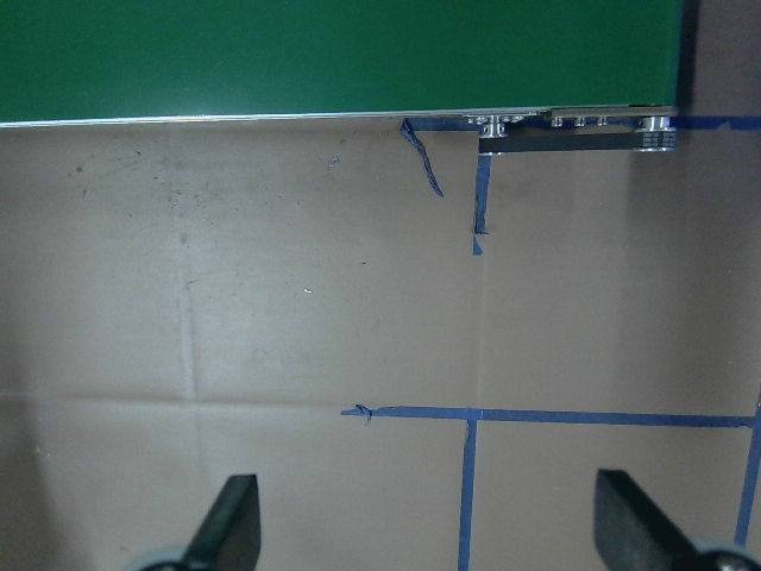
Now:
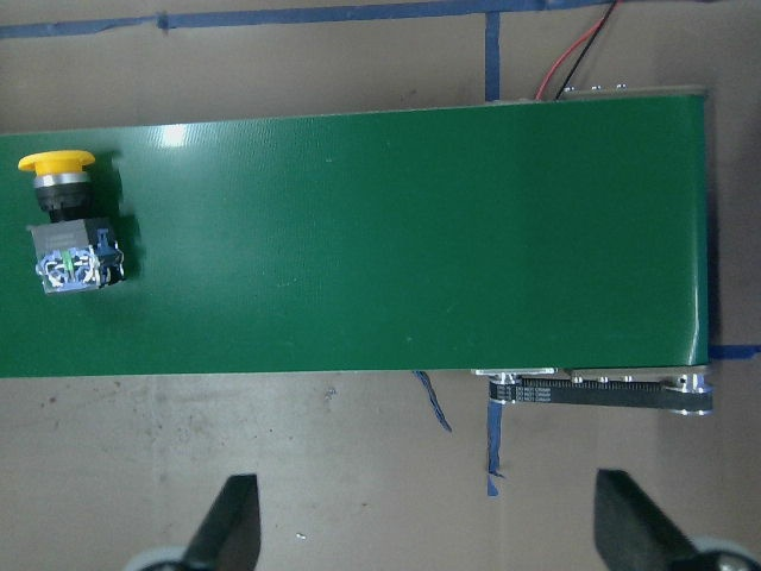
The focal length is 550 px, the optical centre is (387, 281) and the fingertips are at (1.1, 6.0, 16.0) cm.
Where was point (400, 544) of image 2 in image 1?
[394, 297]
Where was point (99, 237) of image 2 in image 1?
out of view
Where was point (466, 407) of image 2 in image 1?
[457, 172]
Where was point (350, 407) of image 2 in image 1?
[352, 174]
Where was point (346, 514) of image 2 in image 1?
[348, 271]
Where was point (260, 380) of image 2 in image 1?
[270, 149]
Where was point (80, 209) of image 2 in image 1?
out of view
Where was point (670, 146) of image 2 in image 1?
out of view
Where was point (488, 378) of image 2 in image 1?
[477, 136]
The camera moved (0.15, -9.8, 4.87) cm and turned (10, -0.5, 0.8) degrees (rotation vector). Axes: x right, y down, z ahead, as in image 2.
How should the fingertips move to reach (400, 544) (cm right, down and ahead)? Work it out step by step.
Match in image 1: (394, 297)
Lens distortion: small
Corrected for the turn = (394, 297) rotated by (-10, 0.5, -0.8) degrees = (400, 394)
Disparity in y = 394 - 544 = -150 px
Pixels from centre = 394 - 281 = 113 px
Depth = (focal length * move down - pixels from centre * move ahead) / disparity = (550 * (-9.8) - 113 * 4.87) / (-150) = (-5390 - 550.31) / (-150) = -5940.31 / (-150) = 39.6 cm
Right of the camera = (x - centre x) * depth / focal length = (400 - 387) * 39.6 / 550 = 0.9 cm
Down from the camera = (y - centre y) * depth / focal length = (544 - 281) * 39.6 / 550 = 18.9 cm
From the fingertips = (right, down, depth) - fingertips = (0.9, 18.9, 39.6) - (1.1, 6.0, 16.0) = (-0.2, 12.9, 23.6) cm
Between the fingers? no
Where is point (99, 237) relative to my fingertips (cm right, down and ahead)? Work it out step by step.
Match in image 1: out of view, so can't triangulate
Estimated depth ≈ 31.5 cm
Right of the camera = (x - centre x) * depth / focal length = (99 - 387) * 31.5 / 550 = -16.5 cm
Down from the camera = (y - centre y) * depth / focal length = (237 - 281) * 31.5 / 550 = -2.5 cm
From the fingertips = (right, down, depth) - fingertips = (-16.5, -2.5, 31.5) - (1.1, 6.0, 16.0) = (-17.6, -8.5, 15.5) cm
Between the fingers? no
